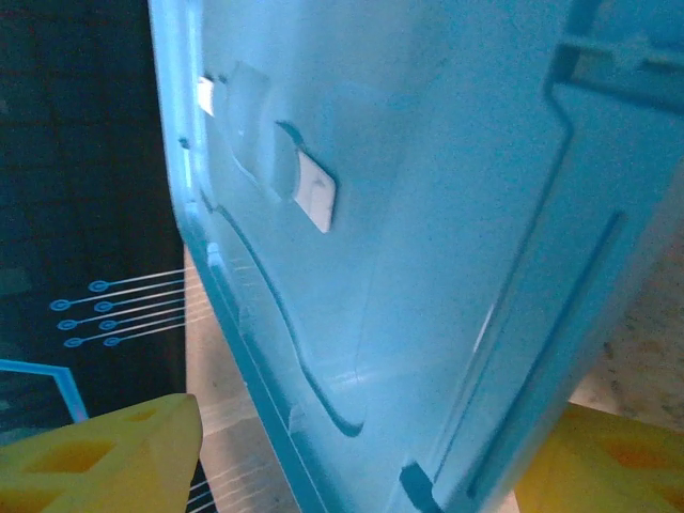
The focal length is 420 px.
1. Which way is the blue lid from the fingertips, left or right, and how far?
A) left by 2 centimeters B) right by 2 centimeters
B
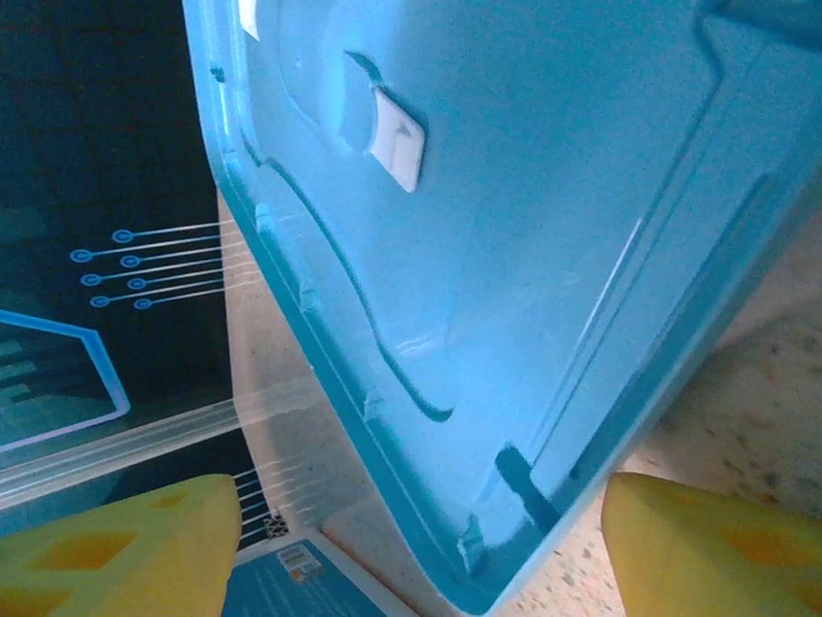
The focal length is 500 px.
2. Which way is the blue lid at (509,211) from the fingertips, left or right, and how far? Answer in centimeters. No need to be exact.
right by 2 centimeters
